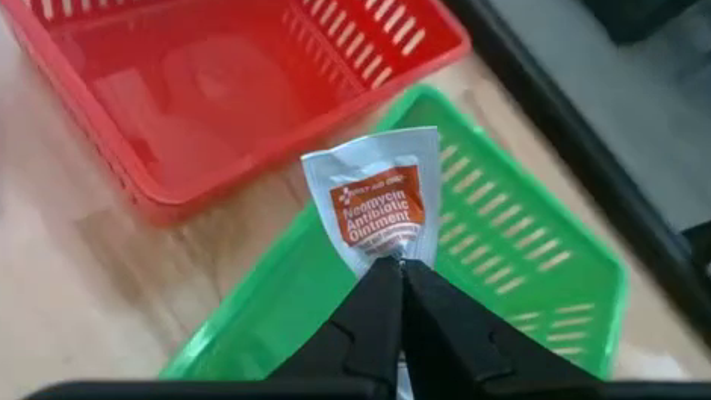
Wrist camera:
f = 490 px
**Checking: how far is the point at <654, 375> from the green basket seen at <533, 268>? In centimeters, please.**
about 11.5 cm

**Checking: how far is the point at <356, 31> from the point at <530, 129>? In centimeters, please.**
about 12.8 cm

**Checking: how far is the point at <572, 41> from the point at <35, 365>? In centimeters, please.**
about 249.0 cm

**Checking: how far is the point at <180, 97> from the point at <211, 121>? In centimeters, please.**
about 1.5 cm

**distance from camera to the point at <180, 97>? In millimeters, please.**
about 199 mm

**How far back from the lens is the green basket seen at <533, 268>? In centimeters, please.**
about 20.8 cm

